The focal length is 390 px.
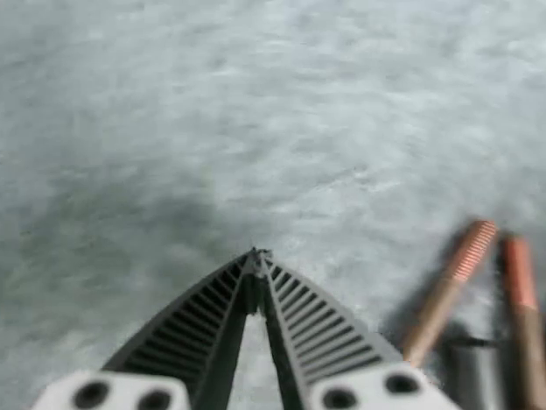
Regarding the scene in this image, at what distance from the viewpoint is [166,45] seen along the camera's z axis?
0.181 m

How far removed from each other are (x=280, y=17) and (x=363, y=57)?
0.140 feet

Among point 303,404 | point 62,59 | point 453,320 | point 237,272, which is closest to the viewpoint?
point 303,404

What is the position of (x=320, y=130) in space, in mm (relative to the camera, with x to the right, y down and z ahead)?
(21, -32, 173)

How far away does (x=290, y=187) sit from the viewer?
0.168m

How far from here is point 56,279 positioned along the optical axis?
16.1 cm

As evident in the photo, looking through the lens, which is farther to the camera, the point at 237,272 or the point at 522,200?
the point at 522,200

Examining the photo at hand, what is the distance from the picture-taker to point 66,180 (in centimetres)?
16.9

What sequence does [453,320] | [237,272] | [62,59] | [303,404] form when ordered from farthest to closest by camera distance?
[62,59] > [453,320] > [237,272] > [303,404]

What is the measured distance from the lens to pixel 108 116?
174mm

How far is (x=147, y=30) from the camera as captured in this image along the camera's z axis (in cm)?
18.2

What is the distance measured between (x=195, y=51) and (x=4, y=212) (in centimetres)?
10.8

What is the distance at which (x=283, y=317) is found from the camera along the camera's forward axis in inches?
3.88

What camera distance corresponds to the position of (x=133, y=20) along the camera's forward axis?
0.183 metres

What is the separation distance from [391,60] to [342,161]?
53 millimetres

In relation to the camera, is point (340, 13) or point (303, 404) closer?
point (303, 404)

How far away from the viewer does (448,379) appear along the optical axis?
0.154 m

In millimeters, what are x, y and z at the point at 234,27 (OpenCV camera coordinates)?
(-18, -82, 183)

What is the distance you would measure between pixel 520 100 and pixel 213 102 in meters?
0.135

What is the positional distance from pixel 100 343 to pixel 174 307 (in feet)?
0.243

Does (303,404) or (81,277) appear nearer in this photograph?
(303,404)

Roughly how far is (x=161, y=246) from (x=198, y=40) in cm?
9.5

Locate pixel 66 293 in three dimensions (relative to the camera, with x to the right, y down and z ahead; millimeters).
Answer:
(-84, 36, 160)
